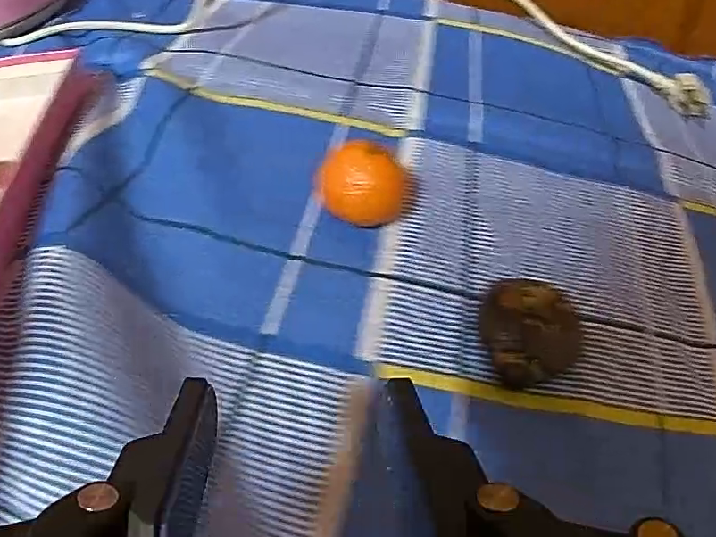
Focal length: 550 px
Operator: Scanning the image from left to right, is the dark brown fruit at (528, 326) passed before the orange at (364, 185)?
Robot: no
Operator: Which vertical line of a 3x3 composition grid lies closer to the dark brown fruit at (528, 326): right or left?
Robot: right
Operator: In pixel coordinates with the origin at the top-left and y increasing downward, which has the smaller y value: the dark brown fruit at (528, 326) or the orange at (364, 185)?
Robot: the orange
